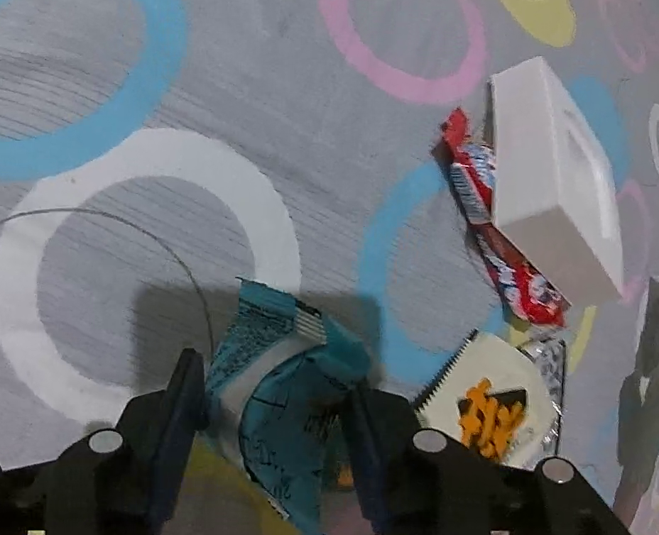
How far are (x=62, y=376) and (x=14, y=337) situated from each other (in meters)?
0.021

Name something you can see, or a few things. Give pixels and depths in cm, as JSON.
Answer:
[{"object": "white moulded box", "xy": [556, 184], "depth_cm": 15.1}, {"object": "crumpled teal snack wrapper", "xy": [264, 340], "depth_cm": 9.9}, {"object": "red wrapper", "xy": [485, 213], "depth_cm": 18.6}, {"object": "patterned bedcover", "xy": [45, 72], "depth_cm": 11.8}]

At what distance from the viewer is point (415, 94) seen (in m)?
0.188

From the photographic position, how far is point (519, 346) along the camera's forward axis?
219 mm

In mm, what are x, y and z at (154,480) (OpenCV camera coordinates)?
(-30, 39, 67)

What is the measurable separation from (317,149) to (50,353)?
0.123 m

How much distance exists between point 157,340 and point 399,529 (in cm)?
10.2

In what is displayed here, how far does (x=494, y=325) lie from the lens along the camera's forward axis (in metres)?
0.208

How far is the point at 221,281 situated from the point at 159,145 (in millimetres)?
52

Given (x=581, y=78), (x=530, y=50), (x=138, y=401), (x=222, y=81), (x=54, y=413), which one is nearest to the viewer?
(x=138, y=401)

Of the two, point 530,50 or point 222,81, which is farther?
point 530,50

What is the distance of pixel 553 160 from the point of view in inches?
6.13

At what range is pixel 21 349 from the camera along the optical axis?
11.6cm

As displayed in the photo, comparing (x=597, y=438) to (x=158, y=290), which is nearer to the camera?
(x=158, y=290)

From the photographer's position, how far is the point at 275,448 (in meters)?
0.092

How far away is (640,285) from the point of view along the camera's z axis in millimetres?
299

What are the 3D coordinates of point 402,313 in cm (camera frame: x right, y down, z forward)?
(3.1, 2.0, 18.1)

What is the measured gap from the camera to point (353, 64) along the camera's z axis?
0.173 m
